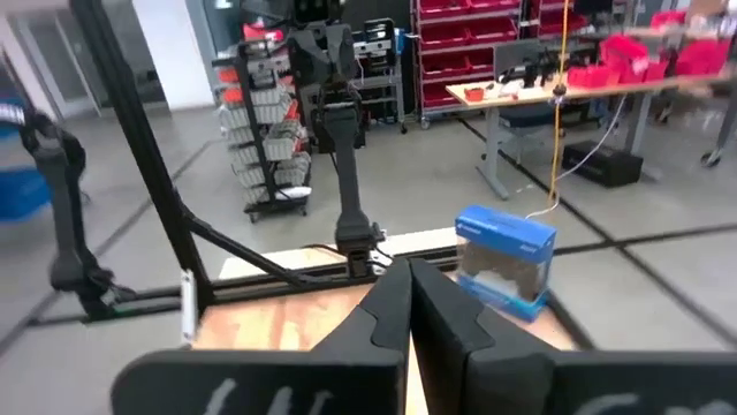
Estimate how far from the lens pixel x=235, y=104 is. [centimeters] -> approximately 257.6 cm
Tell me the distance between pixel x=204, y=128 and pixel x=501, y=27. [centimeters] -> approximately 423.3 cm
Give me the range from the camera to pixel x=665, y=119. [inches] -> approximately 148.6 in
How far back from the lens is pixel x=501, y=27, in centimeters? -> approximately 407.6 cm
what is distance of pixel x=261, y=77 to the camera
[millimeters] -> approximately 2581 mm
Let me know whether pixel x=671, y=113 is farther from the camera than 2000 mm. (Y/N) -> Y
